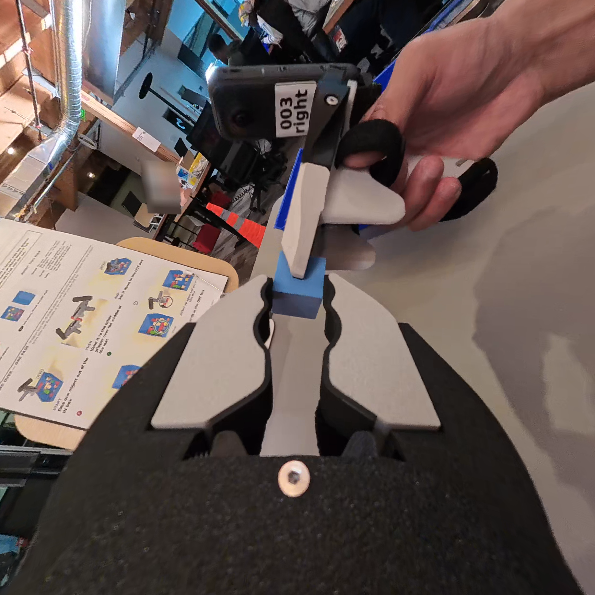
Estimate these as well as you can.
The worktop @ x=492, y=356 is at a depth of 232 mm.
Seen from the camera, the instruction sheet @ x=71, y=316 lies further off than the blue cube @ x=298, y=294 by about 292 mm.
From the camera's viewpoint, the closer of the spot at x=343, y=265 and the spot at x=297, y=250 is the spot at x=297, y=250.
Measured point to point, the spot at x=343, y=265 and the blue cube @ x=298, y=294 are 64 mm apart.
